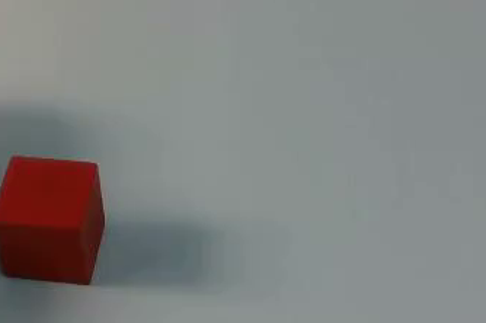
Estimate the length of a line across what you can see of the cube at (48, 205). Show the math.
Physical span ≈ 6.6 cm
Edge pixels: (42, 280), (52, 159)
Span in pixels = √((52 - 42)² + (280 - 159)²) = 121 px
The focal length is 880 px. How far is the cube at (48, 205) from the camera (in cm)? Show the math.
Distance from the camera = focal length × physical span / span in pixels = 880 × 6.6 / 121 = 48.0 cm
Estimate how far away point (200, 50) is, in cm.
61.7
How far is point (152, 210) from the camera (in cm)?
51.8
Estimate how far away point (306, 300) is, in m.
0.468
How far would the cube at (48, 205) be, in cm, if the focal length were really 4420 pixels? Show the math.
Distance from the camera = focal length × physical span / span in pixels = 4420 × 6.6 / 121 = 241.1 cm
